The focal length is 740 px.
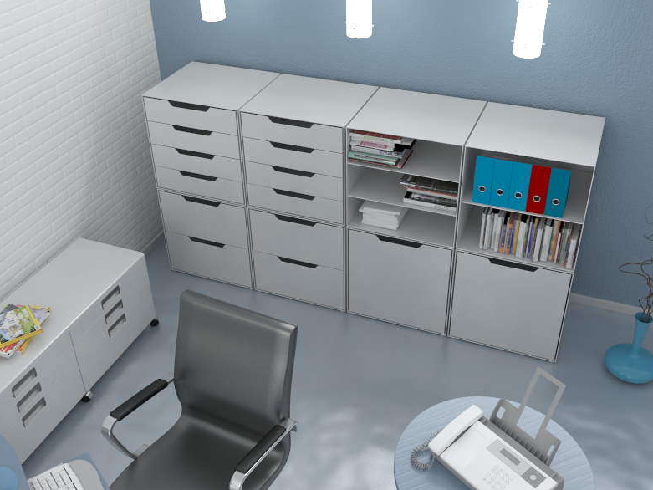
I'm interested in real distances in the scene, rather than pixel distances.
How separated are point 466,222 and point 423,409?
0.97m

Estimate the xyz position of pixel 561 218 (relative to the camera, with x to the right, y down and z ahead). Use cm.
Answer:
(107, -12, 337)

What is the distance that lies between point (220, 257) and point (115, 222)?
0.65 metres

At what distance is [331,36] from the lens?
390 cm

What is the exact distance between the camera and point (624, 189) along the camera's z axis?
376cm

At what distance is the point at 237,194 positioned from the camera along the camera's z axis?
4.01m

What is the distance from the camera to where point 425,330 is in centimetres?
402

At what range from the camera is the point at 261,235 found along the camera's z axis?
4.10m

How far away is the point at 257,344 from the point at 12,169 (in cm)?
163

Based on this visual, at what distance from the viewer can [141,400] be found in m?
2.76

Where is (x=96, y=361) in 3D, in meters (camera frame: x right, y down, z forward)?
(-1.13, 0.57, 3.65)

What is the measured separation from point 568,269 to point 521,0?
4.11 ft

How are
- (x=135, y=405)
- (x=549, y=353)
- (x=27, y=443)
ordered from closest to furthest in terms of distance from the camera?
1. (x=135, y=405)
2. (x=27, y=443)
3. (x=549, y=353)

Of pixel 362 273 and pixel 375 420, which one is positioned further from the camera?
pixel 362 273

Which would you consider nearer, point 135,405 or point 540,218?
point 135,405

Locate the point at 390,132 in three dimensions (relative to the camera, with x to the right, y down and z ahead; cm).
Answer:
(30, -53, 347)

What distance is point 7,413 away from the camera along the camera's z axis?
10.3 ft

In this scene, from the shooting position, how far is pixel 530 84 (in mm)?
3641

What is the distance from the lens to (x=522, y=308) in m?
3.71

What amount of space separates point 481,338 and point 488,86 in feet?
4.28

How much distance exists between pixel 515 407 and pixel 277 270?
6.75 ft

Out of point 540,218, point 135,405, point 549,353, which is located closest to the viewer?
point 135,405

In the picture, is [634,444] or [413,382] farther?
[413,382]
